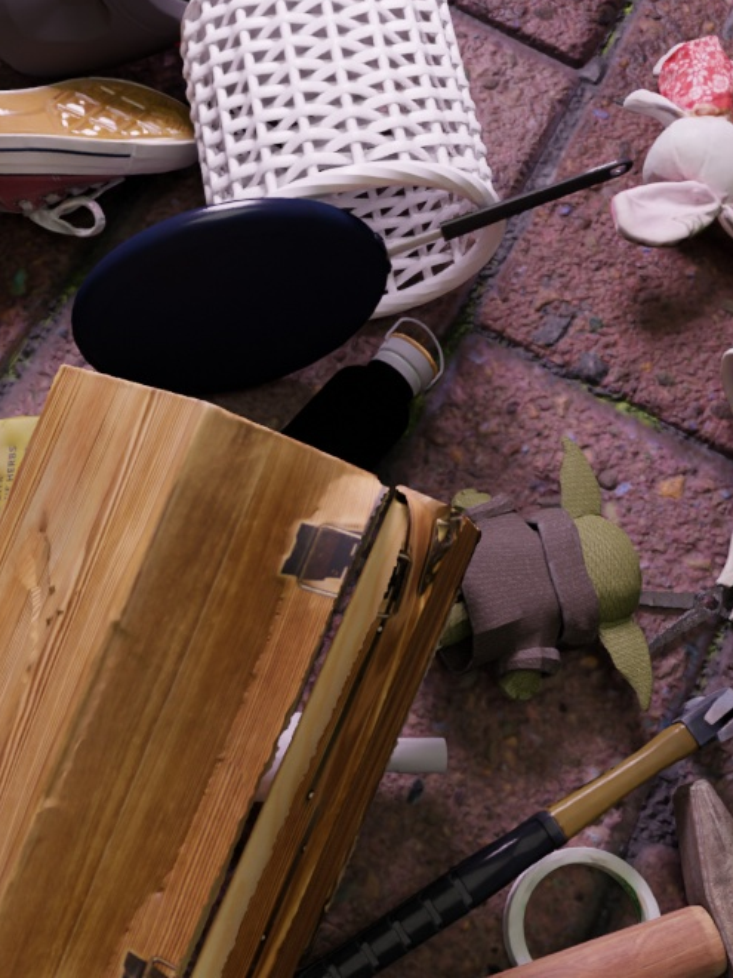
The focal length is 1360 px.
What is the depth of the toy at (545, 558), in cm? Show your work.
Edge pixels: (458, 493), (645, 708)
Physical size ≈ 18.1 cm
Apparent size = √((645 - 458)² + (708 - 493)²) = 285 px
Distance from the camera = focal length × physical size / apparent size = 1360 × 18.1 / 285 = 86.4 cm
